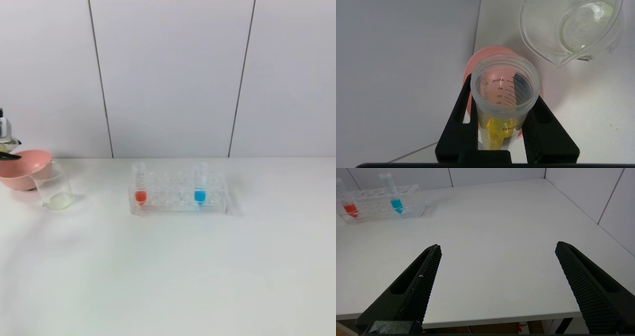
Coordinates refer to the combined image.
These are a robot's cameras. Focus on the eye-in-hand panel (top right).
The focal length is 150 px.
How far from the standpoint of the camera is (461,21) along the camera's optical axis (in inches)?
12.19

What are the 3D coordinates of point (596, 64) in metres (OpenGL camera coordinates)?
(0.149, 0.025, -0.197)

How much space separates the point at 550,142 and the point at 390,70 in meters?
0.254

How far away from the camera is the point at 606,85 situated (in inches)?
7.60

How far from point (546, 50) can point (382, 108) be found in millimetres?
284

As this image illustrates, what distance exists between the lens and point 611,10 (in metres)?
0.182

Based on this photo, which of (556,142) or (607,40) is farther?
(607,40)

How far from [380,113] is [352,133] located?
0.044 m

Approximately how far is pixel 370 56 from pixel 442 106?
6.68 inches

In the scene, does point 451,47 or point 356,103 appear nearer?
point 356,103

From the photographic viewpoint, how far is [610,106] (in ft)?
0.633

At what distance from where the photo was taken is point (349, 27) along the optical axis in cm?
19.0

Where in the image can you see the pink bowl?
[476, 61]

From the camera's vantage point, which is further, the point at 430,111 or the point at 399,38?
the point at 430,111

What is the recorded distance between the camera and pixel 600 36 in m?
0.191

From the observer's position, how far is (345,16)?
0.185 meters

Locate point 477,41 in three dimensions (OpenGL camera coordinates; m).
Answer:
(-0.015, 0.095, -0.347)

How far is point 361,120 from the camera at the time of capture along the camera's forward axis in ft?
0.758
